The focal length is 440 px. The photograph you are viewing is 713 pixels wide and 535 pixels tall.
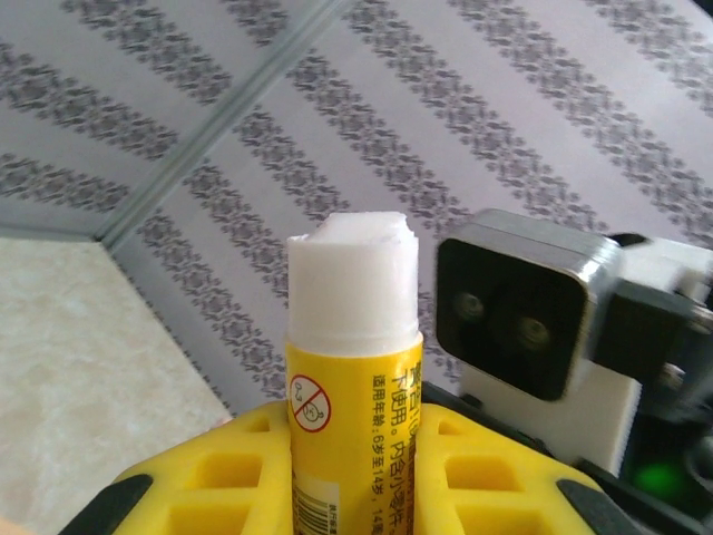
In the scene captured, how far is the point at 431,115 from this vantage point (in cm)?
71.0

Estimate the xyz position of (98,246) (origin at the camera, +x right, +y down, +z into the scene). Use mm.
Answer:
(-440, -43, 764)

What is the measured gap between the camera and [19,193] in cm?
62.3

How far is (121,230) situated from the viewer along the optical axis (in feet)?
2.695

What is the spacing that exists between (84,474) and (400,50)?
73.1 centimetres

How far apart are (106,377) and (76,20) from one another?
1.413ft

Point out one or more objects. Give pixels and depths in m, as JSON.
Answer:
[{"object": "glue stick", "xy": [351, 368], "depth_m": 0.072}]

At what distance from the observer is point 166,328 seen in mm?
817

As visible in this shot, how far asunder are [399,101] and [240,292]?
0.427 m

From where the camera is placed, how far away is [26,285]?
572mm

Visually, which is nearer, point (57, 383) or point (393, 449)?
point (393, 449)

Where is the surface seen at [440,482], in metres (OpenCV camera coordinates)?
(0.013, 0.031, 0.064)

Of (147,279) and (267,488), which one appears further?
(147,279)

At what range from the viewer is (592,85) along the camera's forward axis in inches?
25.84

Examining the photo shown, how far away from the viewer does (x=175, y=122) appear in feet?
2.391

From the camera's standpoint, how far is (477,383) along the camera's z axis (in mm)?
151

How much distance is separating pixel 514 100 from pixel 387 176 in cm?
22.9

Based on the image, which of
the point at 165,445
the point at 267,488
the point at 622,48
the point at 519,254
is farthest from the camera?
the point at 622,48
